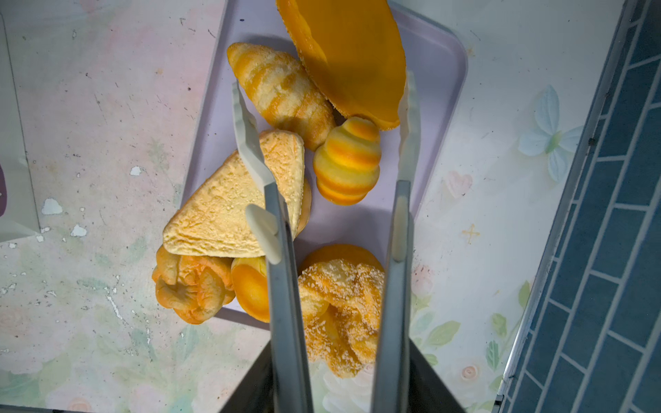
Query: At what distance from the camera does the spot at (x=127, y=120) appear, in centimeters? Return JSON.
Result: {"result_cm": 25.7}
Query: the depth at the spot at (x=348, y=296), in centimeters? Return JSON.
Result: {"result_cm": 22.3}
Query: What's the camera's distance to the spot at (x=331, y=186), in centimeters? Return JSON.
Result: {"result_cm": 23.1}
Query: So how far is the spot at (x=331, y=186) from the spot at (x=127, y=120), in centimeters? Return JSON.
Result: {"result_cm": 23.9}
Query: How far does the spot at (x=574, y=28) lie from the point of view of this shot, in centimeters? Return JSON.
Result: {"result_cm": 29.0}
